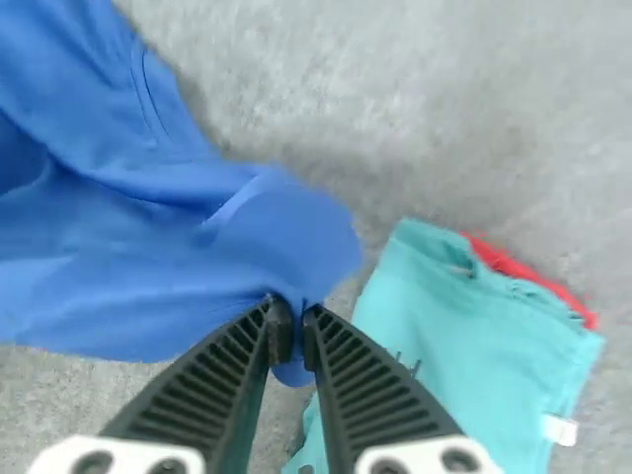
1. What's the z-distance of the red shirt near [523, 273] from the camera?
About 32.2 centimeters
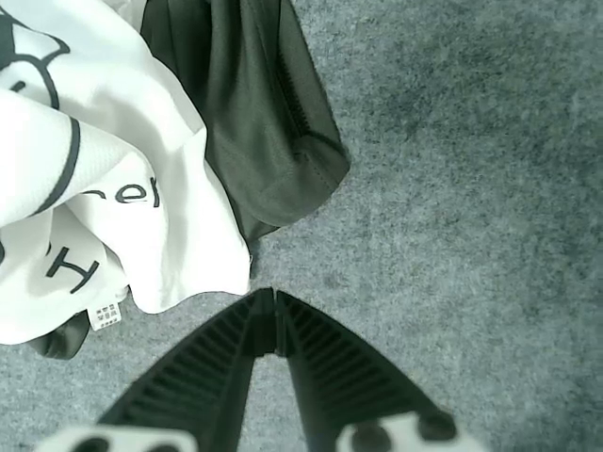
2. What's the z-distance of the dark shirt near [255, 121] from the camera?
About 16.1 centimeters
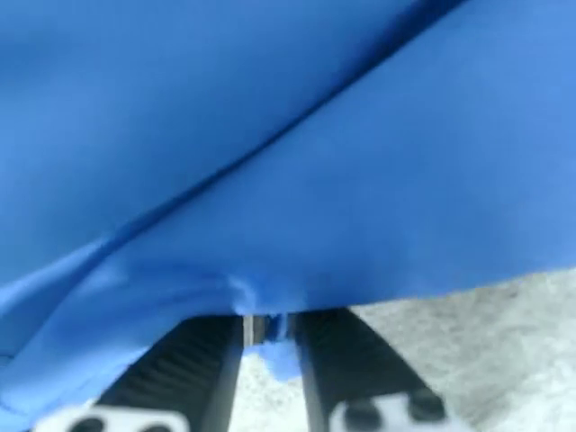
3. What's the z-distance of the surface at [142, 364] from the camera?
About 9.1 centimeters
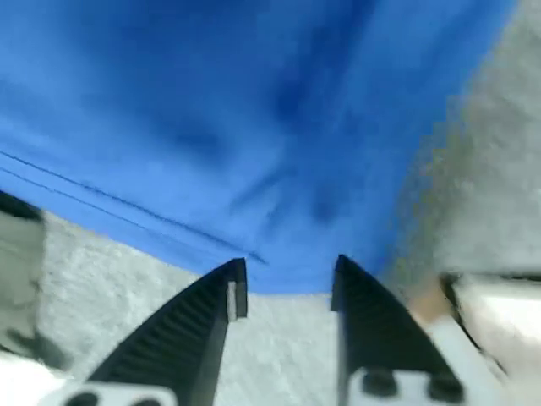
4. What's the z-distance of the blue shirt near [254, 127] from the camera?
About 13.3 centimeters
